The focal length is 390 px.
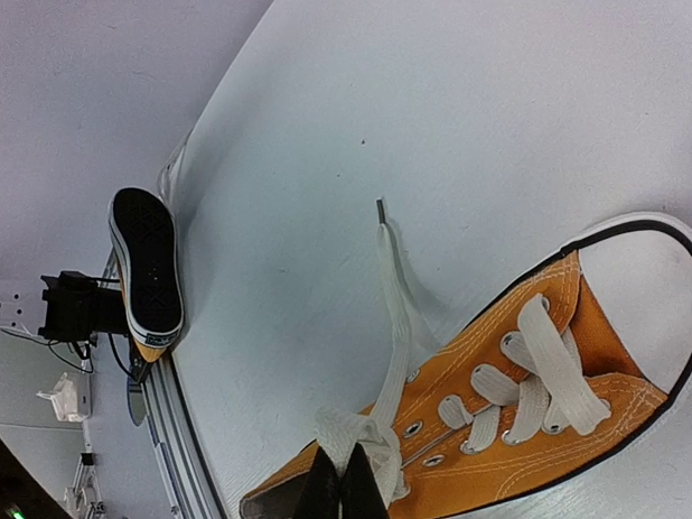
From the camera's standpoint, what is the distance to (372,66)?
0.28 m

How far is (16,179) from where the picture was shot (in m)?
0.45

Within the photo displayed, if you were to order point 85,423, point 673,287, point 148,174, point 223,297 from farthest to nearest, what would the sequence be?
point 85,423 > point 148,174 > point 223,297 > point 673,287

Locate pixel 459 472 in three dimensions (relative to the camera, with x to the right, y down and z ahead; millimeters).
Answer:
(46, 86, 136)

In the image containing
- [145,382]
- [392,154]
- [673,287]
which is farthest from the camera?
[145,382]

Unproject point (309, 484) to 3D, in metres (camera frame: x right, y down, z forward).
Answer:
(-0.007, 0.046, 0.069)

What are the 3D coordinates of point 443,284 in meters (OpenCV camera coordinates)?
(0.054, 0.014, 0.208)

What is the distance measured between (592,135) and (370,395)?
194mm

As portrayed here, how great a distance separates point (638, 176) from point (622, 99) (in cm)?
4.4

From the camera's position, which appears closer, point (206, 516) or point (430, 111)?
point (430, 111)

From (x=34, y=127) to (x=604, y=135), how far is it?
25.76 inches

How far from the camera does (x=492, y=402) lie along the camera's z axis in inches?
4.95

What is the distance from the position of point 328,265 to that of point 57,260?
0.61 meters

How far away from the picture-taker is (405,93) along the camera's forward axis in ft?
0.83

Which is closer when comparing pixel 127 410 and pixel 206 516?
pixel 206 516

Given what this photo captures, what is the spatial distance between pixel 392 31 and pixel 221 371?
0.34 m

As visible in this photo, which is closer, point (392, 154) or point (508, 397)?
point (508, 397)

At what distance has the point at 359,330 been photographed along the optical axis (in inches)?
9.54

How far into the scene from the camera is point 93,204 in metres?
0.55

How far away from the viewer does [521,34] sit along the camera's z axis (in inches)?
7.78

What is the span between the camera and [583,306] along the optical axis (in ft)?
0.39

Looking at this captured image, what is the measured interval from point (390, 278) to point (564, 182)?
0.12 metres

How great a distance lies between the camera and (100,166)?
0.52 m
